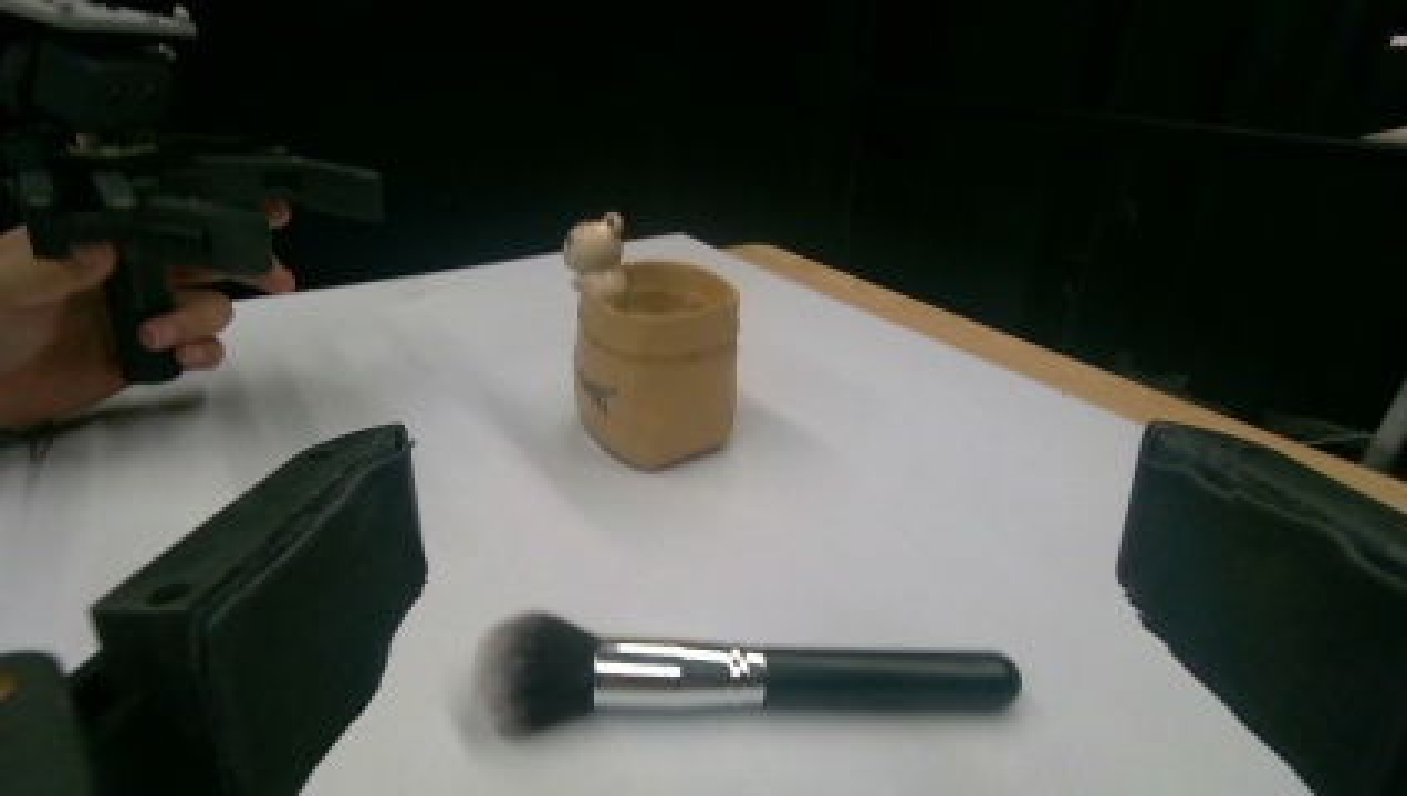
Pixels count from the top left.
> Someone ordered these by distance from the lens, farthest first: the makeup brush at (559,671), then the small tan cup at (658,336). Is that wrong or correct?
wrong
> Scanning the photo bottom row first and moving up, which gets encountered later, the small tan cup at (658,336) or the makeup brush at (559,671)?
the small tan cup
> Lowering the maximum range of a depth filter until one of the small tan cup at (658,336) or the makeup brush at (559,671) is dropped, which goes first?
the small tan cup
